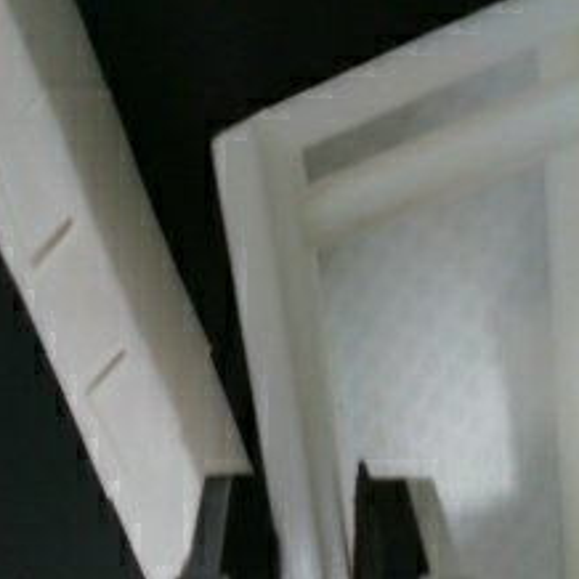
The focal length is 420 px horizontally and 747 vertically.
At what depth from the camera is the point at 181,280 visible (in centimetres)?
12.4

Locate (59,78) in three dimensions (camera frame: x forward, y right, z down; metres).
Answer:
(0.096, -0.052, -0.027)

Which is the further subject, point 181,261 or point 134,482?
point 181,261

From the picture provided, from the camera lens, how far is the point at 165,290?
0.113m

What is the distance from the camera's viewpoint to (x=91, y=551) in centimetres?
13.9

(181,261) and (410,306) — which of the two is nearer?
(410,306)

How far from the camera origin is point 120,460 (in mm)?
100

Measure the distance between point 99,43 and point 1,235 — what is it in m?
0.040

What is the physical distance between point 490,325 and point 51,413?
12.6 centimetres

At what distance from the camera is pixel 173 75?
11.5 cm

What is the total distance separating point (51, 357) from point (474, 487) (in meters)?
0.099

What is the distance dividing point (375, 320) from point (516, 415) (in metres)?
0.034

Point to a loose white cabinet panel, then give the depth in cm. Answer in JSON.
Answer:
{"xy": [99, 312], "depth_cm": 9.5}

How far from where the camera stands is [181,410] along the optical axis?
0.102 m

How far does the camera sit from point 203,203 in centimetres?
12.0

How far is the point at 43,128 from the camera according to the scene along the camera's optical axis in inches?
3.53

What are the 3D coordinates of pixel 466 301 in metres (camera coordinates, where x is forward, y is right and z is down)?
(0.090, 0.038, 0.001)
